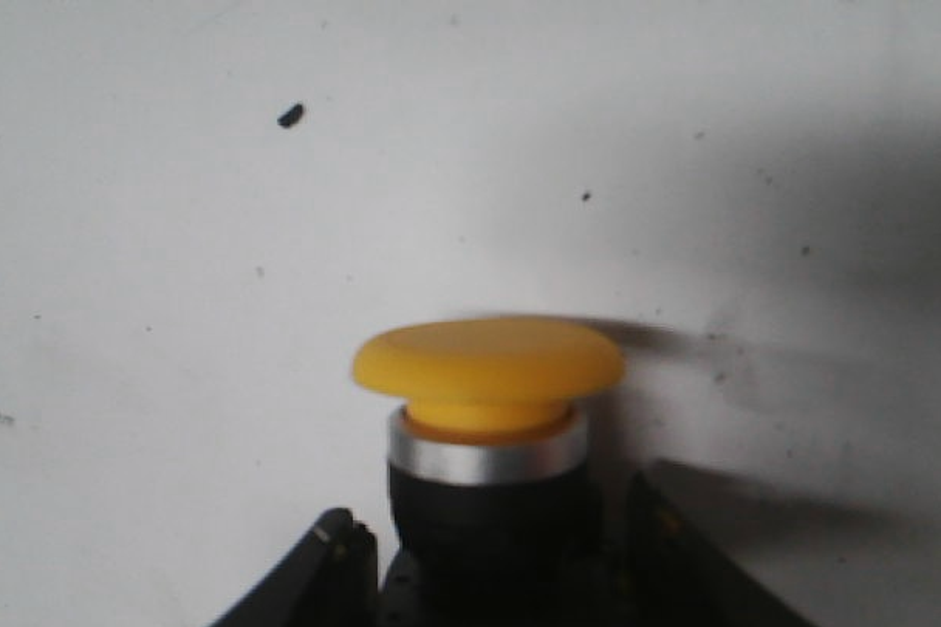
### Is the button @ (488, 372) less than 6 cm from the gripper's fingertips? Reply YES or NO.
YES

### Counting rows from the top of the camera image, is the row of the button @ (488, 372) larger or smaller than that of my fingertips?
smaller

